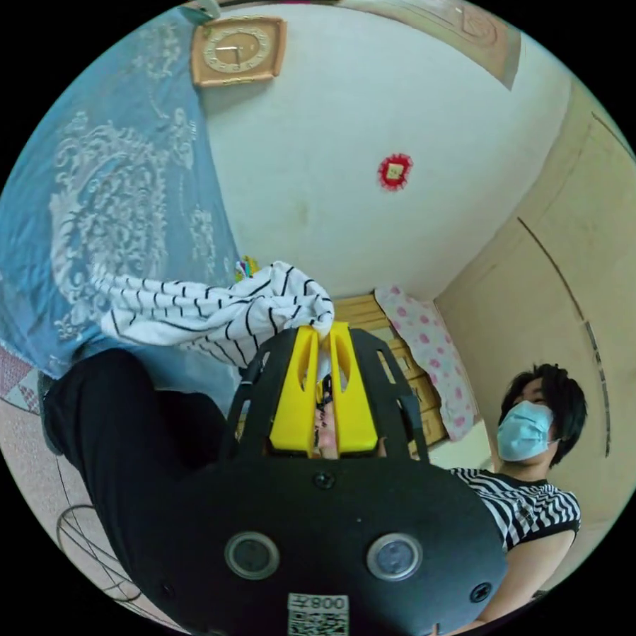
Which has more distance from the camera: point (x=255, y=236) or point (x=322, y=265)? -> Point (x=322, y=265)
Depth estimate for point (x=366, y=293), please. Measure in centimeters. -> 279 centimeters
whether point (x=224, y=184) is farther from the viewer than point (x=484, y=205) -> No
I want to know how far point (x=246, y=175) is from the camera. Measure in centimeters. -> 108 centimeters
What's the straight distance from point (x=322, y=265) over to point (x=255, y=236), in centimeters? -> 79 centimeters
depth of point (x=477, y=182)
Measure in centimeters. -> 132 centimeters
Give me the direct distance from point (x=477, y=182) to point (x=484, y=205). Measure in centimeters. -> 42 centimeters
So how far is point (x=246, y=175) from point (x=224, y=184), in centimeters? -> 16 centimeters
